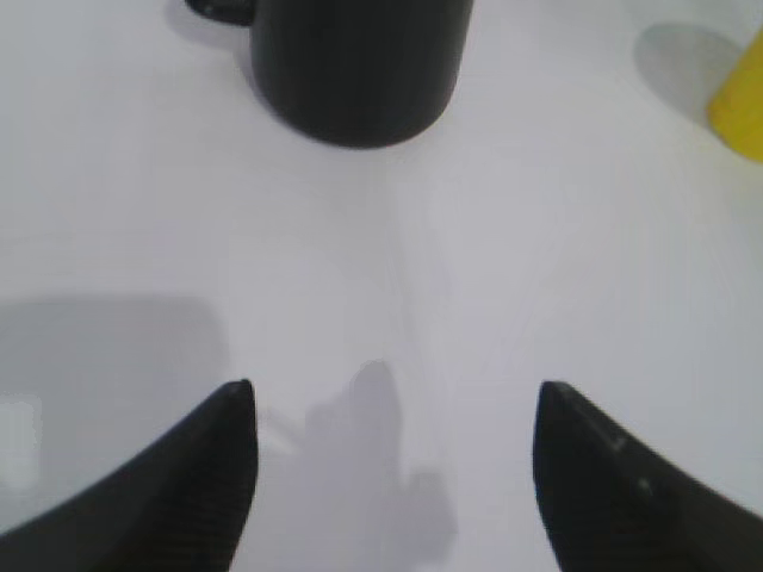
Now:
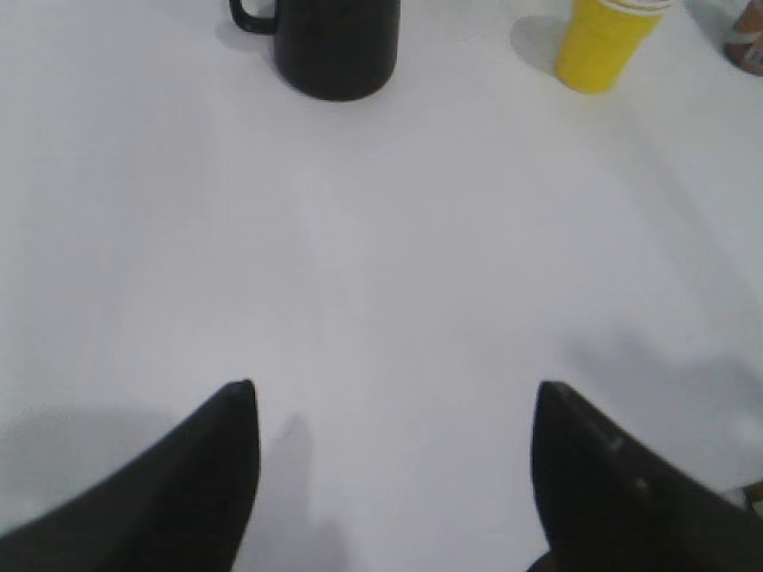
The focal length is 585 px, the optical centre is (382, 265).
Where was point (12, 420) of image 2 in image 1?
out of view
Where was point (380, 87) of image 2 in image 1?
[425, 126]
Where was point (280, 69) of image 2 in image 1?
[259, 81]
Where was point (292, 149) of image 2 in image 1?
[261, 235]
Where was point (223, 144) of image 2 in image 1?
[140, 216]
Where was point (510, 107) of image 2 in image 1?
[636, 182]
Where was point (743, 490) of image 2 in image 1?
out of view
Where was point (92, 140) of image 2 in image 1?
out of view
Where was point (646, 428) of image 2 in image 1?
out of view
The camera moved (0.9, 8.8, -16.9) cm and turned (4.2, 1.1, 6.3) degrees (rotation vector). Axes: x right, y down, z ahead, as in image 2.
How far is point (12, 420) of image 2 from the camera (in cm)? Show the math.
Match in image 1: out of view, so can't triangulate
Depth by eye: about 28.0 cm
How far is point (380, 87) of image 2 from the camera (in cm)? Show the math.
Match in image 1: (425, 126)
Lens distortion: small
Without the rotation = (425, 126) rotated by (-4.2, -1.1, -6.3) degrees = (400, 167)
Parallax in y = 167 - 87 = 80 px
Pixels from centre = 167 - 265 = -98 px
Depth = (focal length * move down - pixels from centre * move ahead) / parallax = (585 * 8.8 - (-98) * (-16.9)) / 80 = (5148 - 1656.2) / 80 = 3491.8 / 80 = 43.6 cm
